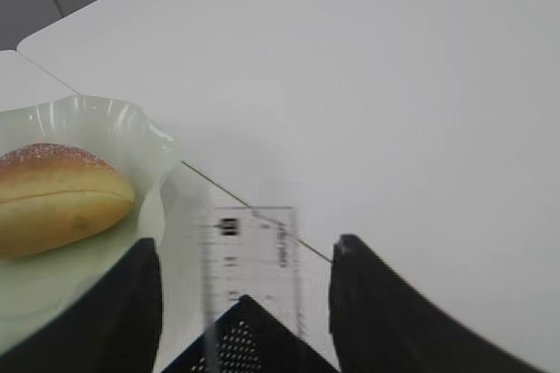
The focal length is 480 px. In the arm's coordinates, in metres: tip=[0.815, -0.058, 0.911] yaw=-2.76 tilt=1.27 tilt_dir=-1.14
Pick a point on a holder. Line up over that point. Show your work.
Holder: at (255, 365)
Where the gripper would land: (263, 329)
Error right in the picture: about -0.006 m
Error up in the picture: about 0.000 m
Picture right, in the arm's axes = (cos(yaw), sin(yaw)) = (cos(-2.76), sin(-2.76)) = (-0.928, -0.372)
Picture up, in the arm's axes = (-sin(yaw), cos(yaw)) = (0.372, -0.928)
Move = error right * picture right + error up * picture up = -0.006 * (-0.928, -0.372) + 0.000 * (0.372, -0.928) = (0.006, 0.002) m
Goal = tip + move = (0.815, -0.058) + (0.006, 0.002) = (0.821, -0.056) m
Length of the move = sqrt(0.006^2 + 0.002^2) = 0.006 m
Lined up before moving (within 0.02 m)? 0.006 < 0.02, so yes
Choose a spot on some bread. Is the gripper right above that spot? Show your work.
Bread: at (39, 198)
Where the gripper would land: (263, 329)
Error right in the picture: about -0.140 m
Error up in the picture: about 0.132 m
Picture right, in the arm's axes = (cos(yaw), sin(yaw)) = (cos(-2.76), sin(-2.76)) = (-0.928, -0.372)
Picture up, in the arm's axes = (-sin(yaw), cos(yaw)) = (0.372, -0.928)
Move = error right * picture right + error up * picture up = -0.140 * (-0.928, -0.372) + 0.132 * (0.372, -0.928) = (0.179, -0.070) m
Goal = tip + move = (0.815, -0.058) + (0.179, -0.070) = (0.994, -0.128) m
Length of the move = sqrt(0.179^2 + (-0.070)^2) = 0.192 m
Lined up (within 0.02 m)? 0.192 >= 0.02, so no
